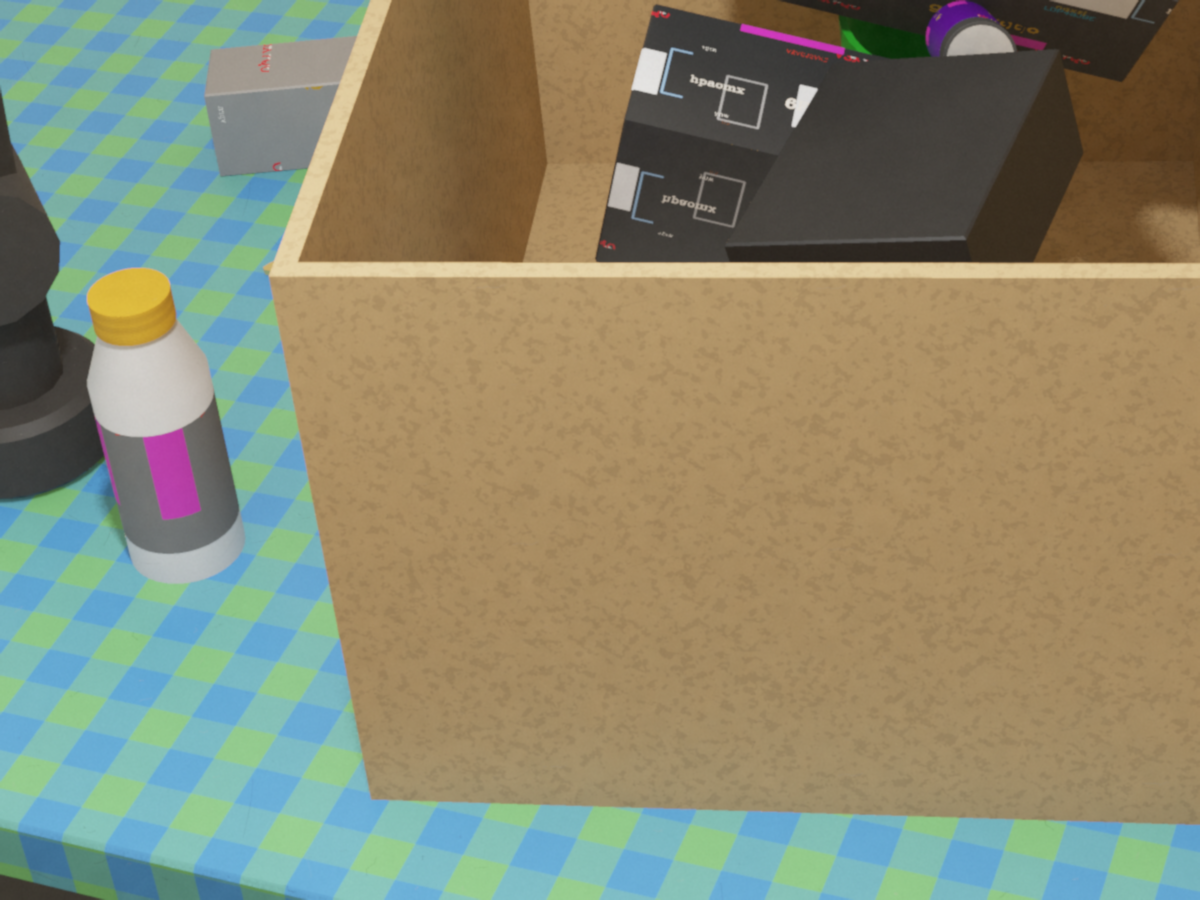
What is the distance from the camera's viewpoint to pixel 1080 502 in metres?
0.826

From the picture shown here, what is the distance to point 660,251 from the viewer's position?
1010 mm

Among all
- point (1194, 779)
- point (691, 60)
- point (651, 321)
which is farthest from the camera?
point (691, 60)

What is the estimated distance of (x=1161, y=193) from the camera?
1186mm

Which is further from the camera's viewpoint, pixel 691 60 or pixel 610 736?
pixel 691 60

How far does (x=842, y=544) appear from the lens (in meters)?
0.848

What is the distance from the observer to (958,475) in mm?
825

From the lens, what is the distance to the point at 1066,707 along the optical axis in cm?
87.9

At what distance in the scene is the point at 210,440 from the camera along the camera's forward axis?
1.017 meters

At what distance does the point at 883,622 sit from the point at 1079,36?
26.6cm

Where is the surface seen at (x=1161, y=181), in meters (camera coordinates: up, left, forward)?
(0.116, -0.243, 1.193)

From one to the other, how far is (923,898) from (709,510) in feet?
0.498

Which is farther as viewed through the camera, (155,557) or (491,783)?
(155,557)

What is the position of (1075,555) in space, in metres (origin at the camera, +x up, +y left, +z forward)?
(-0.032, -0.145, 0.839)

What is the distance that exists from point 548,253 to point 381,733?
32.4 cm

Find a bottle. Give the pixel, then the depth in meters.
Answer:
[161, 432], 1.000 meters

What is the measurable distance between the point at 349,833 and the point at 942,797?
20.0 centimetres

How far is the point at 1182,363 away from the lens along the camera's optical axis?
0.789 metres
